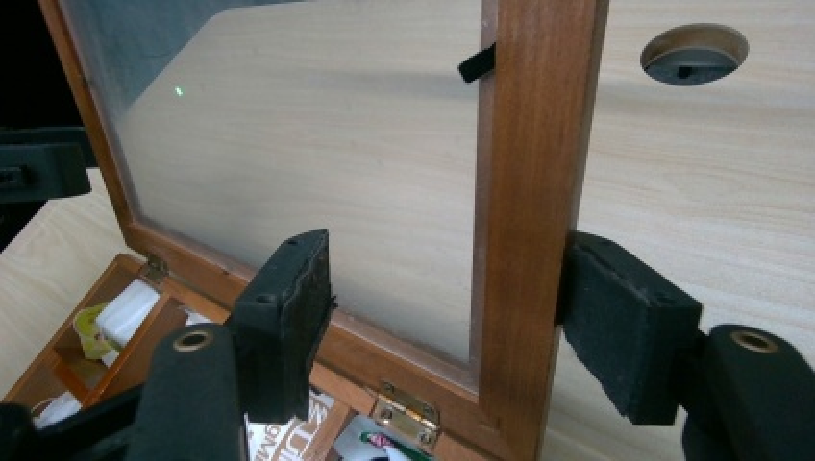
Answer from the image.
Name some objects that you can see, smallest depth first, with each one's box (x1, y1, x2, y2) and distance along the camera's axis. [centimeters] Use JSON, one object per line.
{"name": "white packet", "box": [33, 392, 81, 428], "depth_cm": 21.6}
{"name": "white packet", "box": [96, 279, 160, 348], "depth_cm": 22.8}
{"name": "yellow packet", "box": [73, 303, 113, 359], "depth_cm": 24.4}

